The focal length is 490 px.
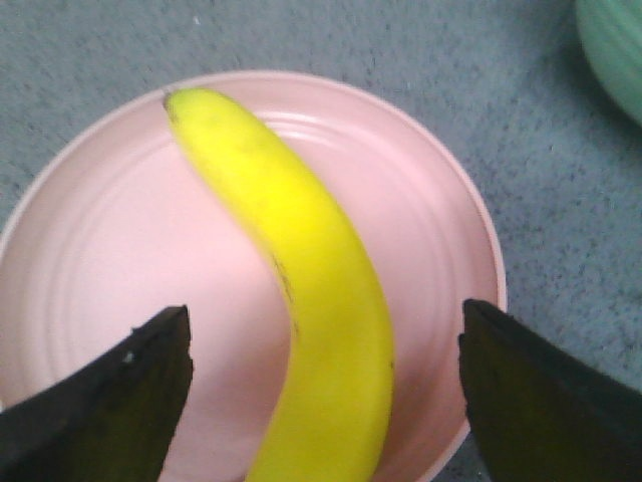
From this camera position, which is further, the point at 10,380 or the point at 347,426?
the point at 10,380

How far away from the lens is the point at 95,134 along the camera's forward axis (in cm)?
22.2

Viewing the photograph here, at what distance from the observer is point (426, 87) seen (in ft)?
0.903

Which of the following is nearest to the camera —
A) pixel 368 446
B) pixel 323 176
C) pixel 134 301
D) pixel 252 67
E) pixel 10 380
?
pixel 368 446

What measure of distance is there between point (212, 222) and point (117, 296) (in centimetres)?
5.1

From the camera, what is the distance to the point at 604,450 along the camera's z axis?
6.3 centimetres

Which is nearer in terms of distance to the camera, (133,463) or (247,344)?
(133,463)

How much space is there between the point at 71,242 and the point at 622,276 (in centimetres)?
24.6

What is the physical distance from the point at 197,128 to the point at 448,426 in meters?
0.152

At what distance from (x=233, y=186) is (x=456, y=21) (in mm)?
187

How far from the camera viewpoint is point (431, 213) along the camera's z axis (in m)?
0.224

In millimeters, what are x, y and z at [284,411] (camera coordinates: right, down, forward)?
(-12, 61, 161)

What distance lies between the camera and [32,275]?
0.203 m

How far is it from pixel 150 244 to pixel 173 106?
2.46 inches

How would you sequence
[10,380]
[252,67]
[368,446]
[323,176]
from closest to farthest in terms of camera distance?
1. [368,446]
2. [10,380]
3. [323,176]
4. [252,67]

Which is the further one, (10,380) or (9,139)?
(9,139)

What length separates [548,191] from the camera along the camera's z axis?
246 millimetres

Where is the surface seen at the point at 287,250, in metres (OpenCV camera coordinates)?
(-0.013, 0.011, 0.182)

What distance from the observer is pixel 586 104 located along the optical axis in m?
0.271

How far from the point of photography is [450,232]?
0.218m

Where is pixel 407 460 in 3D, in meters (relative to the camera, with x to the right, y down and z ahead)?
(0.030, 0.083, 0.173)

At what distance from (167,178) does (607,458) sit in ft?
0.696

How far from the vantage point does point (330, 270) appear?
17.5 cm
